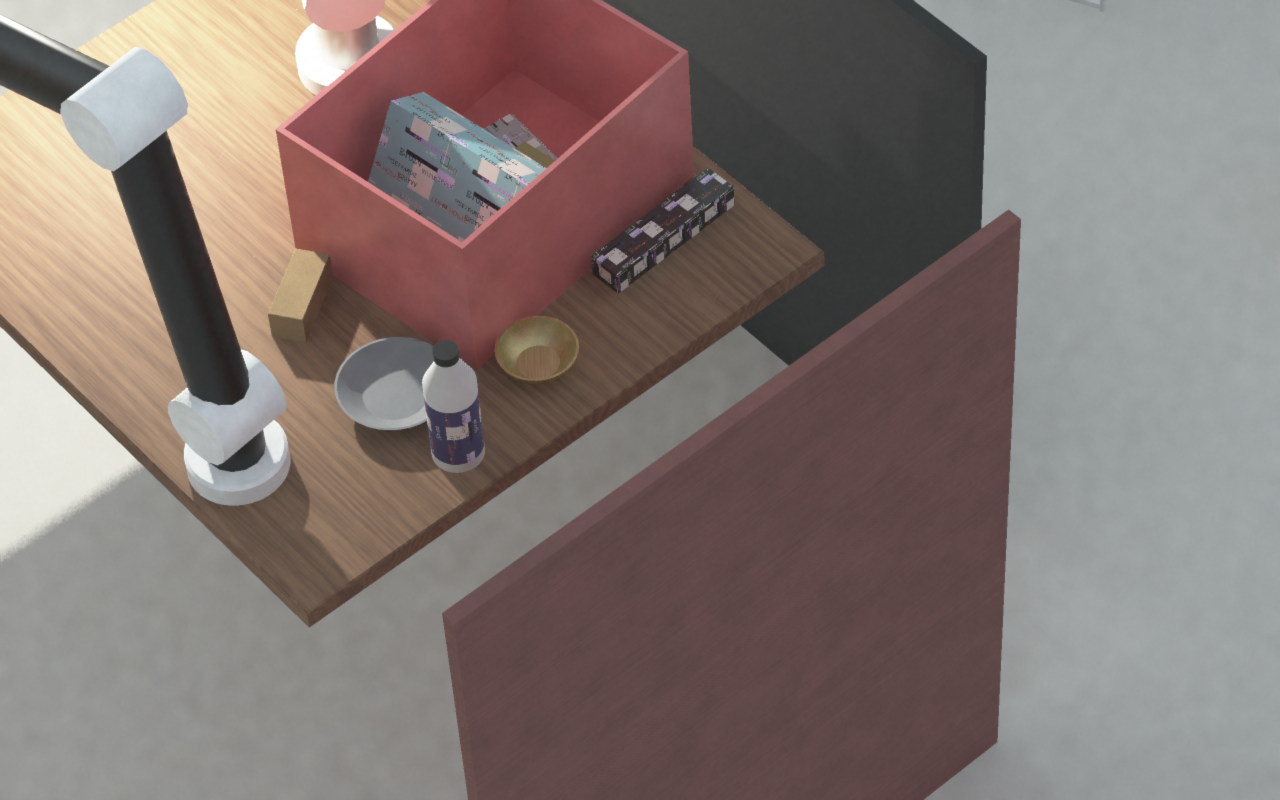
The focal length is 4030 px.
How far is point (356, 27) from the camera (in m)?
4.991
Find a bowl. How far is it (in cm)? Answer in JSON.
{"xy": [536, 349], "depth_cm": 480.8}
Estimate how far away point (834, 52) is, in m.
5.110
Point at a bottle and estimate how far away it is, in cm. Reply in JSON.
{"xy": [453, 410], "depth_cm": 461.1}
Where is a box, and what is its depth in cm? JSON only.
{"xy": [662, 230], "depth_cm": 487.5}
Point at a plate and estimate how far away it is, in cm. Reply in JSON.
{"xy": [385, 383], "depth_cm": 478.5}
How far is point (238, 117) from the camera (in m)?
5.073
